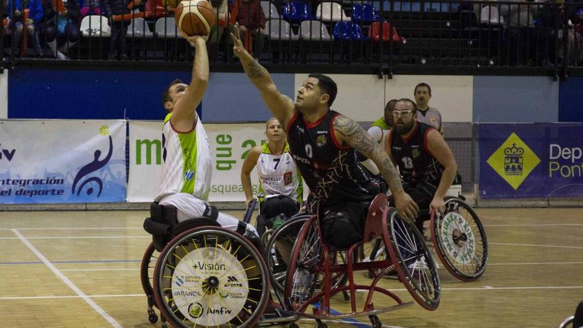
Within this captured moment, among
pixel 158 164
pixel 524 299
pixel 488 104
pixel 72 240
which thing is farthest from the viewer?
pixel 488 104

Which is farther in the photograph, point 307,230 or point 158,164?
point 158,164

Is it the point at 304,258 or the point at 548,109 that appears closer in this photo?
the point at 304,258

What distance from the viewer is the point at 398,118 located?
28.4ft

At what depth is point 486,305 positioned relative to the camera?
24.4 ft

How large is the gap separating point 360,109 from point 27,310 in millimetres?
10492

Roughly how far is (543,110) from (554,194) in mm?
2327

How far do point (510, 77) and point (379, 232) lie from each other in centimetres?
1179

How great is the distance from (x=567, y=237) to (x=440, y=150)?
4.27 meters

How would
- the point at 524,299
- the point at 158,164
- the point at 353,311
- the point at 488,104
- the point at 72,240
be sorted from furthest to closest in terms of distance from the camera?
the point at 488,104 → the point at 158,164 → the point at 72,240 → the point at 524,299 → the point at 353,311

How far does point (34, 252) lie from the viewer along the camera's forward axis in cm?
1012

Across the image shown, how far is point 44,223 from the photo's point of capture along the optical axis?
42.0 ft

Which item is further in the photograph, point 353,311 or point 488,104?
point 488,104

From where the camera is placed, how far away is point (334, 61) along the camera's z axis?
1752 cm

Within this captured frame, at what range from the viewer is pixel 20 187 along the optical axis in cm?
1409

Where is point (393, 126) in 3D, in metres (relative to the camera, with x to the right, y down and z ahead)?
(1.00, -0.37, 8.80)

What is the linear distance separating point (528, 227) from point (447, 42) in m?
6.00

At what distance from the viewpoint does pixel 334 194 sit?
645 centimetres

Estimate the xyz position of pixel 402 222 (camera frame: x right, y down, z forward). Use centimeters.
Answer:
(85, 45, 689)

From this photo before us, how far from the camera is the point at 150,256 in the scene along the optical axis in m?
6.43

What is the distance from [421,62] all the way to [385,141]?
8.57 m

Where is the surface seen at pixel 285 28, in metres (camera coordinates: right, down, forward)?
(-0.11, -2.58, 17.05)

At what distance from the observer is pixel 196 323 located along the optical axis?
5750mm
